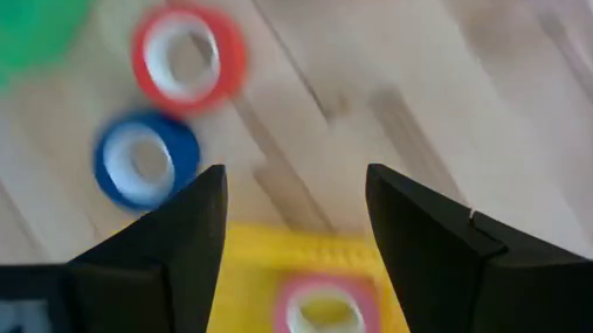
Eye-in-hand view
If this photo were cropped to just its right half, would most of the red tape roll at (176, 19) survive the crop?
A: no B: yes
A
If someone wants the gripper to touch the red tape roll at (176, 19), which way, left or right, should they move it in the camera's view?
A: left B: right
A
